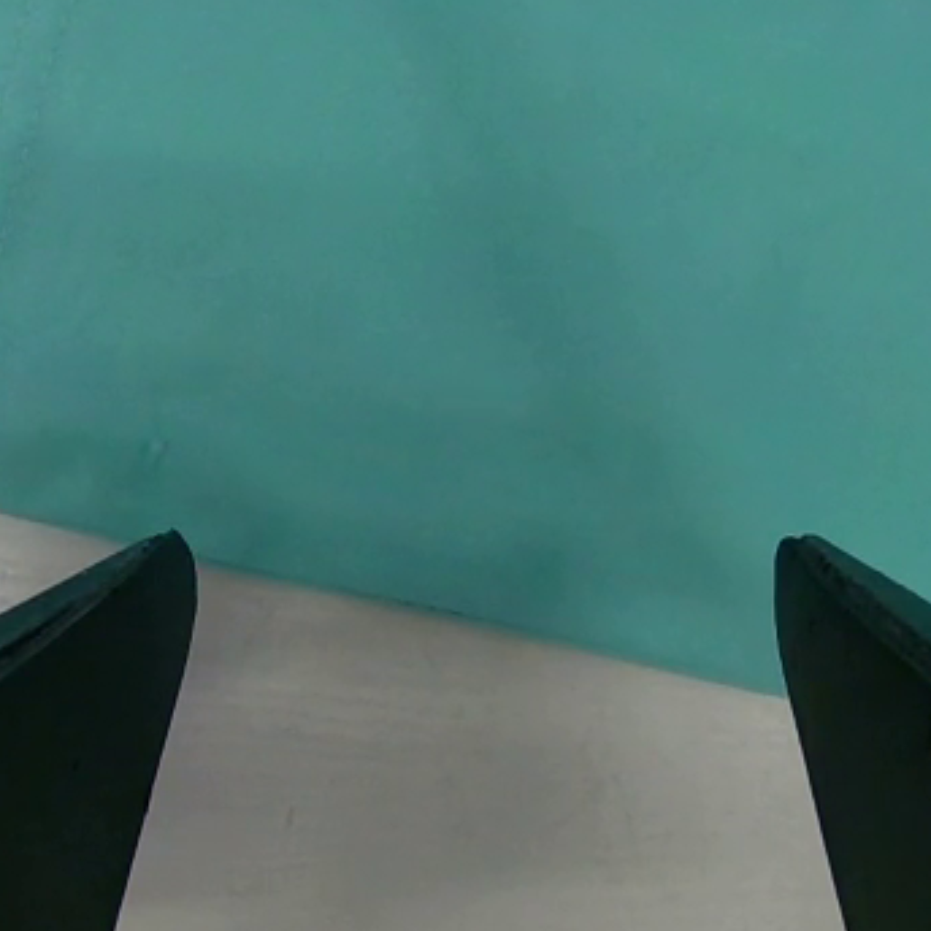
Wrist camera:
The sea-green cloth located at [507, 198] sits 9.4 centimetres from the gripper's fingertips.
